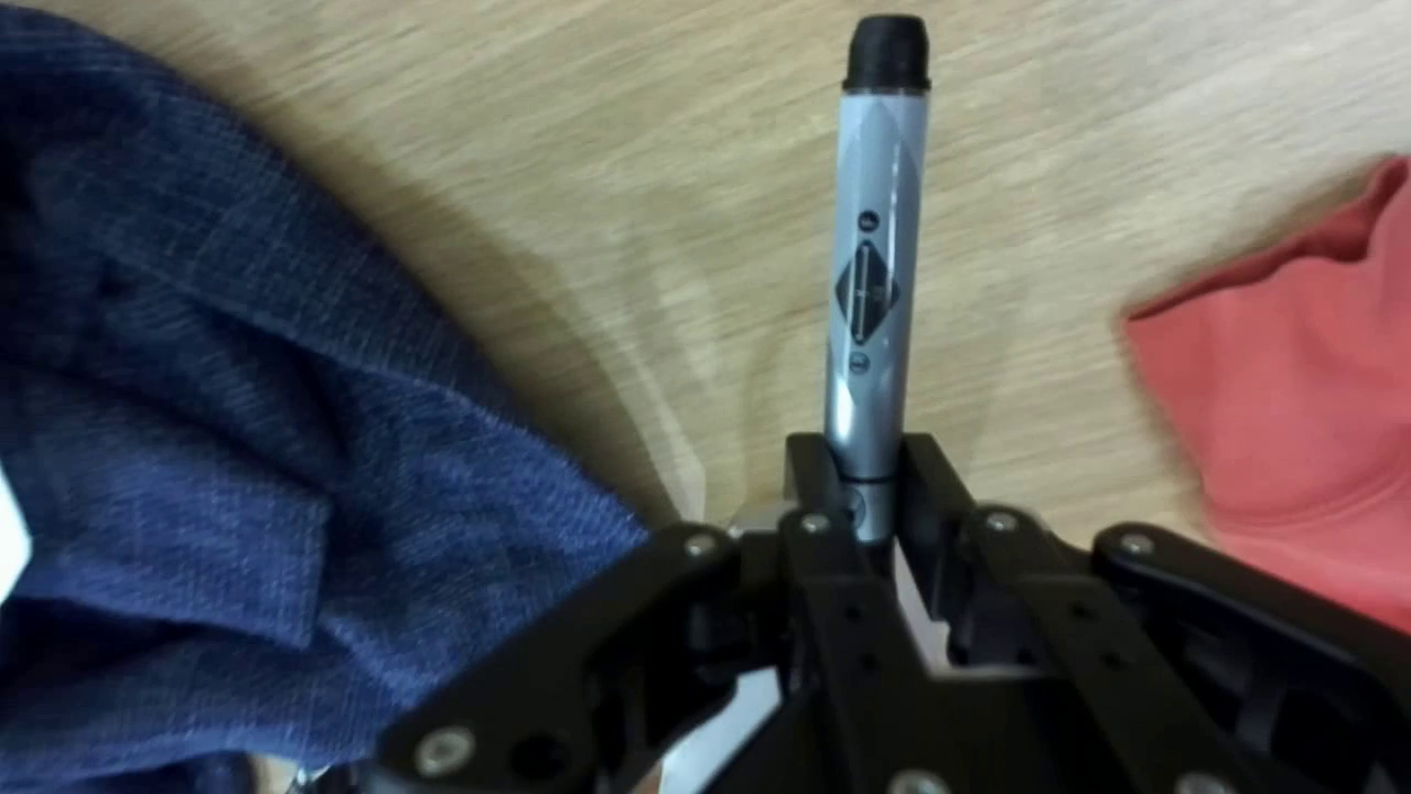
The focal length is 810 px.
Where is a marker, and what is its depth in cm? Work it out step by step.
Location: (889, 84)
Opposite edges: (833, 275), (913, 281)
Apparent size = sqrt((913 - 833)**2 + (281 - 275)**2) = 80 px
Actual size ~ 1.5 cm
Distance from the camera = focal length * actual size / apparent size = 810 * 1.5 / 80 = 15.2 cm
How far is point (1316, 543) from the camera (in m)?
0.251
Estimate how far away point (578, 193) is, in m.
0.248
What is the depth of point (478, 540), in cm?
29.1
